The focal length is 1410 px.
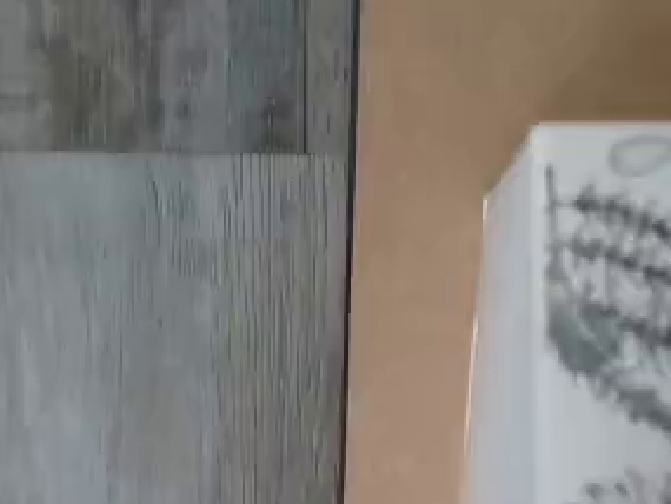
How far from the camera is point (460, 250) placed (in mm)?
292

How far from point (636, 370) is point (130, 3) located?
281 mm

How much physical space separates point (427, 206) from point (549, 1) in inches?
1.95

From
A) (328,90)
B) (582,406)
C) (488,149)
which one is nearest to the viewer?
(582,406)

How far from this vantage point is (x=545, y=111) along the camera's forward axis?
291mm

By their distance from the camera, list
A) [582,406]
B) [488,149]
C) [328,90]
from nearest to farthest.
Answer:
[582,406] < [488,149] < [328,90]

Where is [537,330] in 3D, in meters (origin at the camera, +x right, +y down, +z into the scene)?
(0.016, 0.006, 0.114)

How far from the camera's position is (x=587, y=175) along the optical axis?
112mm

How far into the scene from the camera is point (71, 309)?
37.2 centimetres

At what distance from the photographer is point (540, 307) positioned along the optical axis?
114mm

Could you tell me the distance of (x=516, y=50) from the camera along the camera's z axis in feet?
0.956

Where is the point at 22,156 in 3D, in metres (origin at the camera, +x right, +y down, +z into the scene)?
(-0.080, -0.024, 0.372)

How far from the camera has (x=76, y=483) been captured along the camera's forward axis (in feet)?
1.220

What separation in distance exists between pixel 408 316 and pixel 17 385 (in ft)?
0.412

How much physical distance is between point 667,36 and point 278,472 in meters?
0.154

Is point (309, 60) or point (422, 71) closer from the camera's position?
point (422, 71)

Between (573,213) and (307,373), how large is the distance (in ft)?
0.855

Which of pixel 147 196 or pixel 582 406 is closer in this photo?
pixel 582 406

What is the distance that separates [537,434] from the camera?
0.372 ft

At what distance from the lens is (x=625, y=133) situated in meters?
0.112

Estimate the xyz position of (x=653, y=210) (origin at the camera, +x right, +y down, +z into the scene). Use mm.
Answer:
(25, -3, 110)

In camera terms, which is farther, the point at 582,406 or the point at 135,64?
the point at 135,64
